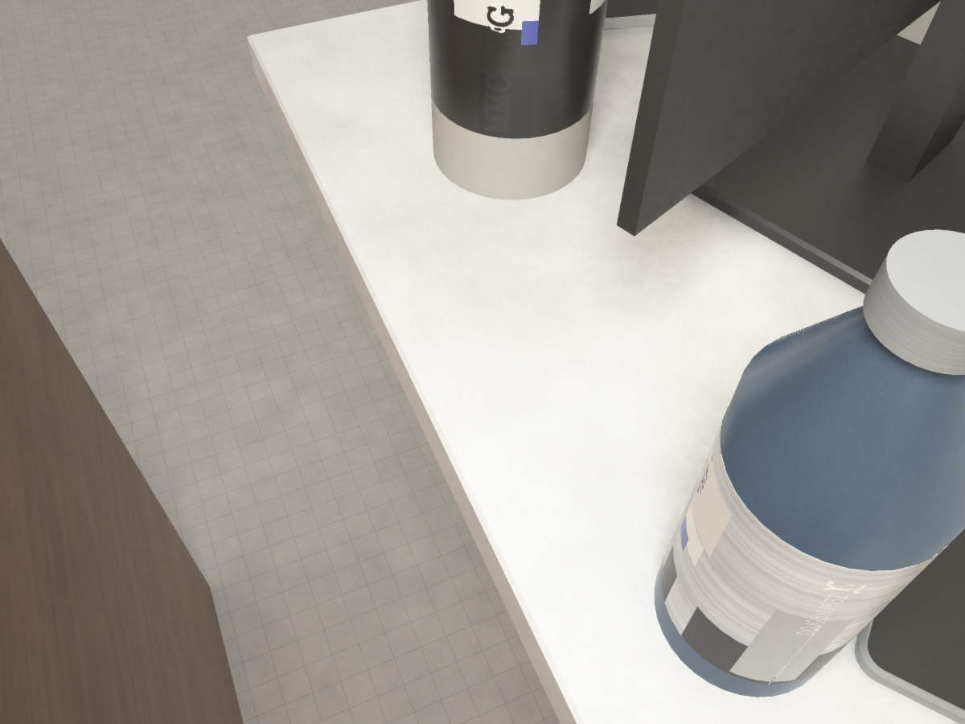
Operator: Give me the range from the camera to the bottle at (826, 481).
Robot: 19.2 cm.
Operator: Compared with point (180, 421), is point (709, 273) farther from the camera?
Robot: No.
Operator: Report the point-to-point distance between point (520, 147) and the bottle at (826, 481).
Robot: 27.3 cm.
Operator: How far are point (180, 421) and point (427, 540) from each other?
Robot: 42.5 cm.
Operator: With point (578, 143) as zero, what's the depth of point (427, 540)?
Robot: 68.2 cm.
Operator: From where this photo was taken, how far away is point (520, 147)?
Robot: 42.1 cm.
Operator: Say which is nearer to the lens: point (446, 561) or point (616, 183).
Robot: Point (616, 183).
